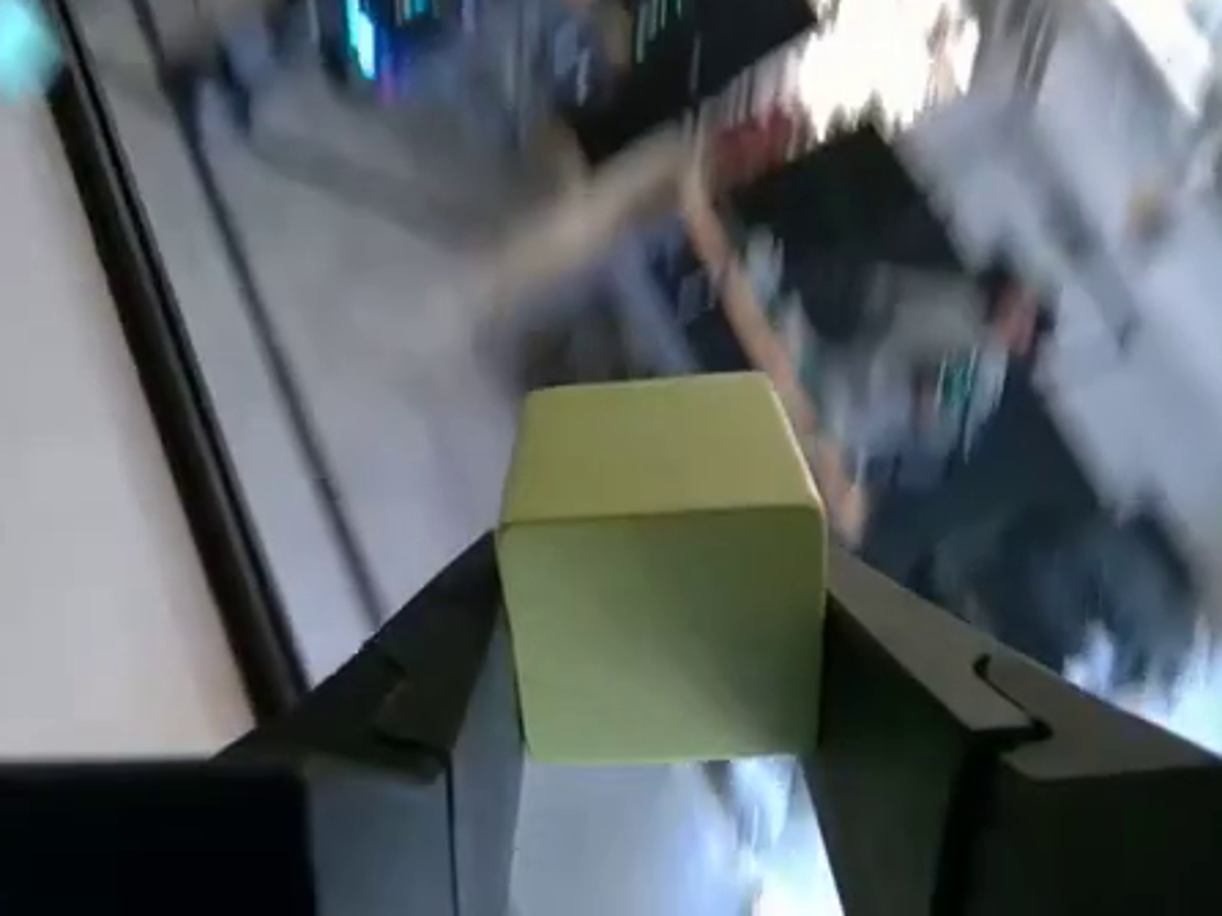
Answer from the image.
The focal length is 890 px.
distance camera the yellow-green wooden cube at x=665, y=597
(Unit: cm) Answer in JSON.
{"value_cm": 8.4}
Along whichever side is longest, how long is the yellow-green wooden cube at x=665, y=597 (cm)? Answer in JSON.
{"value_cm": 4.4}
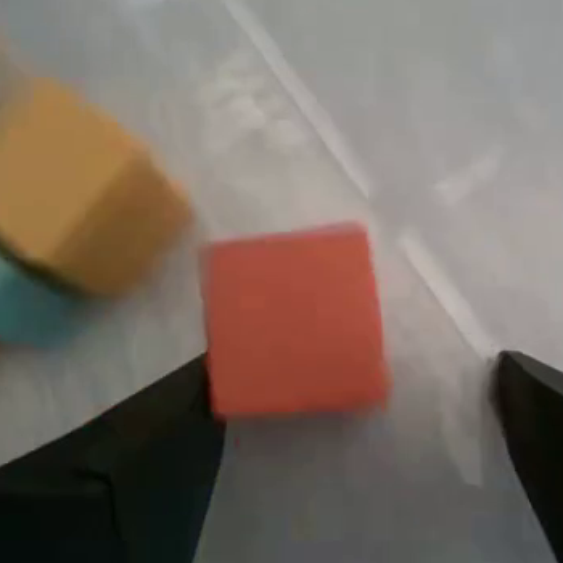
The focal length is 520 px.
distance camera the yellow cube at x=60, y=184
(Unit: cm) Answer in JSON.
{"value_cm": 9.8}
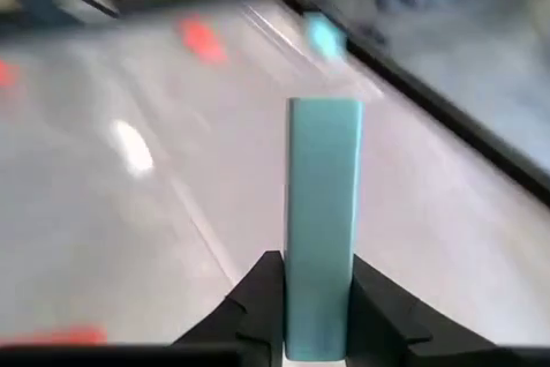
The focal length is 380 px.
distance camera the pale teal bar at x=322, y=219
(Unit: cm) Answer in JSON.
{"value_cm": 8.1}
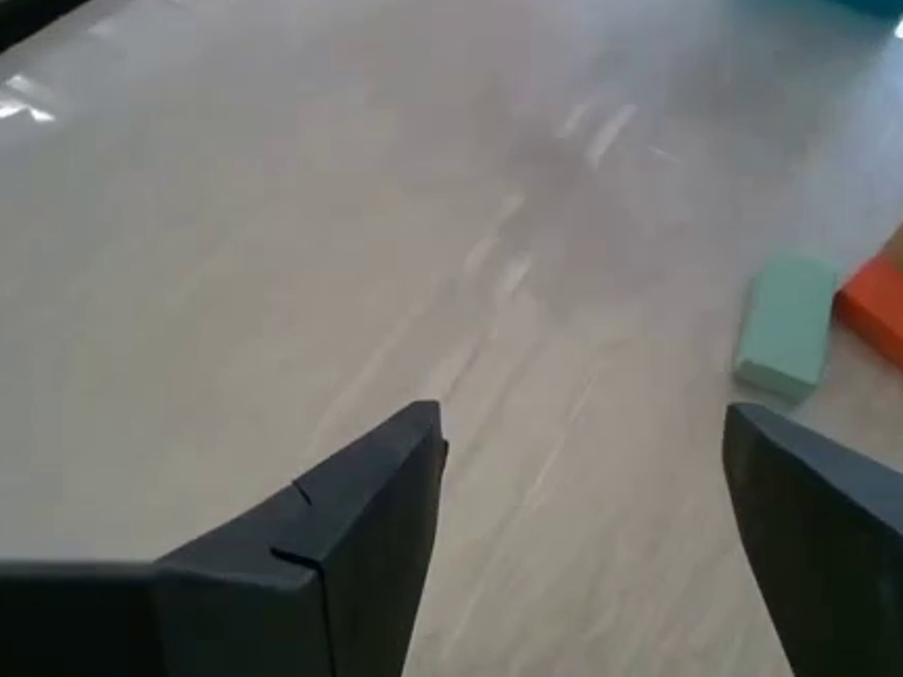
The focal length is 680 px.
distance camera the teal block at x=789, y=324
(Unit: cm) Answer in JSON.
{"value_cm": 26.1}
